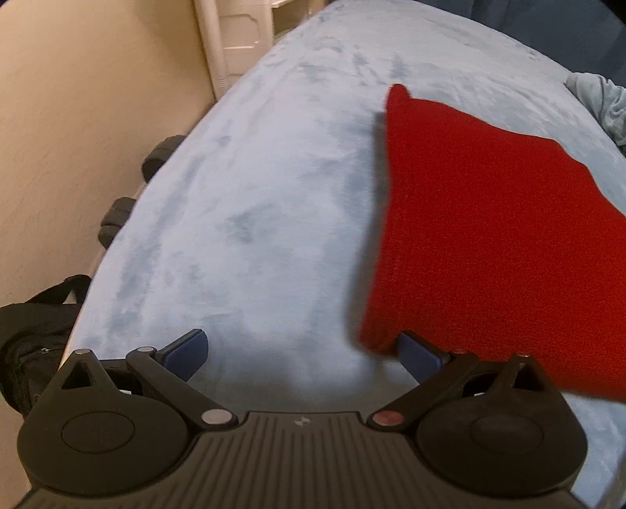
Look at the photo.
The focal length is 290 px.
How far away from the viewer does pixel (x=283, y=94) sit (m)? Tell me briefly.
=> The camera is separated from pixel (x=283, y=94) by 0.324 m.
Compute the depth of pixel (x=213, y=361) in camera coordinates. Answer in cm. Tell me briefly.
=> Pixel (x=213, y=361) has a depth from the camera of 17.2 cm.
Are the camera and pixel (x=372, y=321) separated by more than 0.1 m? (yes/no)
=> yes
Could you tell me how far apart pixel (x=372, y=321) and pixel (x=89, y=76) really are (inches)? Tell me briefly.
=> The real-world distance between pixel (x=372, y=321) and pixel (x=89, y=76) is approximately 29.4 in.
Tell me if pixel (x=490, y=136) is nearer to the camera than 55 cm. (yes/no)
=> yes
